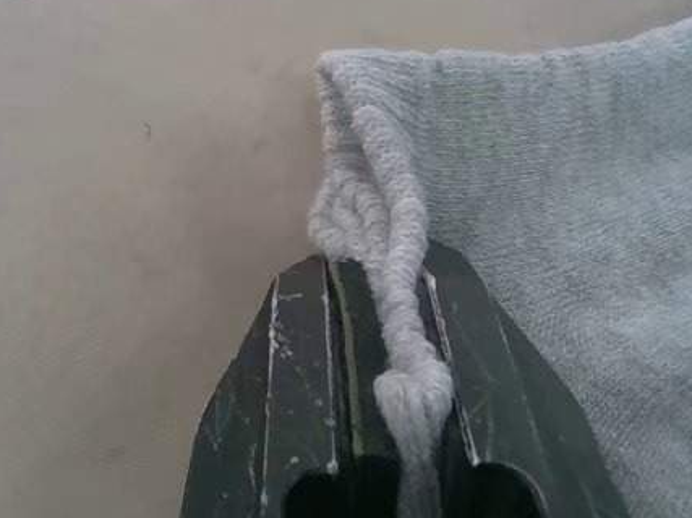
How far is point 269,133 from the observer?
0.110 metres

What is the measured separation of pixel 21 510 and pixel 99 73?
7.2cm

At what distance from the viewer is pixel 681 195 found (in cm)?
10.9

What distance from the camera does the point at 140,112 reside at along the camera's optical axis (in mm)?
107

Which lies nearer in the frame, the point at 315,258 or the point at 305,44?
the point at 315,258

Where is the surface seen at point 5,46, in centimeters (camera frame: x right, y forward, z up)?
(-6.2, 11.0, 3.9)

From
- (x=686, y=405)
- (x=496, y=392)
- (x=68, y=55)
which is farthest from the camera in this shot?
(x=68, y=55)

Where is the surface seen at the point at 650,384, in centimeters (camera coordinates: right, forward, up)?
(4.1, 8.8, -1.7)

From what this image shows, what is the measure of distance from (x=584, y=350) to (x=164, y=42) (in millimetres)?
89

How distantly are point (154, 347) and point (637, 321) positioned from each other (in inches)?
2.76

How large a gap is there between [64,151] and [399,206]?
0.058 metres

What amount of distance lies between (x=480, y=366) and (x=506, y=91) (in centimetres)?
5.2

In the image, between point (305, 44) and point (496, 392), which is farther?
point (305, 44)

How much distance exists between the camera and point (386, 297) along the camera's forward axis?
0.072 metres

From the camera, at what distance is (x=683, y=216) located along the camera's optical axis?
4.21 inches

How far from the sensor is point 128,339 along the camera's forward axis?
0.299ft

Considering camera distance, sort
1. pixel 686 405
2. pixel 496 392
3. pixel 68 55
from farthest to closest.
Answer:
pixel 68 55
pixel 686 405
pixel 496 392

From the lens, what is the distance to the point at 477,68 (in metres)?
0.097

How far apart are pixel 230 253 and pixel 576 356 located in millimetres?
53

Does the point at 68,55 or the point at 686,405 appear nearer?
the point at 686,405

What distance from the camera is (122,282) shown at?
9.4 centimetres

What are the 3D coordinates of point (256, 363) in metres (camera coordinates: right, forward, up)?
(-0.009, 0.065, -0.011)

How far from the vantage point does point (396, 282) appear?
73 millimetres
